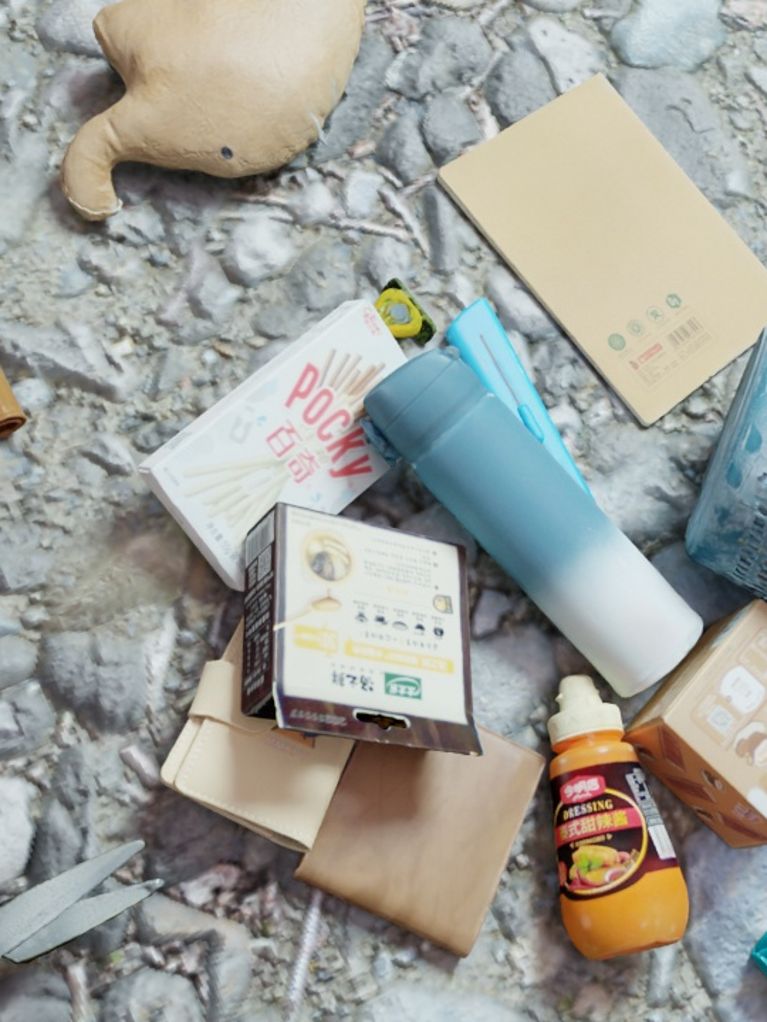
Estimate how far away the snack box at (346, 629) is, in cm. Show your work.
Edge pixels: (360, 521), (361, 742)
True span ~ 11.3 cm
Apparent span = sqrt((361 - 360)**2 + (742 - 521)**2) = 221 px
Focal length ~ 1300 px
Depth = focal length * true span / apparent span = 1300 * 11.3 / 221 = 66.5 cm
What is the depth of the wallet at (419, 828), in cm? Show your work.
Edge pixels: (484, 728), (393, 924)
True span ~ 11.4 cm
Apparent span = sqrt((484 - 393)**2 + (924 - 728)**2) = 216 px
Depth = focal length * true span / apparent span = 1300 * 11.4 / 216 = 68.6 cm
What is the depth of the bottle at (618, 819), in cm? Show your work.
Edge pixels: (568, 675), (635, 953)
True span ~ 15.4 cm
Apparent span = sqrt((635 - 568)**2 + (953 - 675)**2) = 286 px
Depth = focal length * true span / apparent span = 1300 * 15.4 / 286 = 70.0 cm
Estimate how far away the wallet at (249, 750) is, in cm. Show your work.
Edge pixels: (189, 706), (340, 780)
True span ~ 8.6 cm
Apparent span = sqrt((340 - 189)**2 + (780 - 706)**2) = 168 px
Depth = focal length * true span / apparent span = 1300 * 8.6 / 168 = 66.5 cm
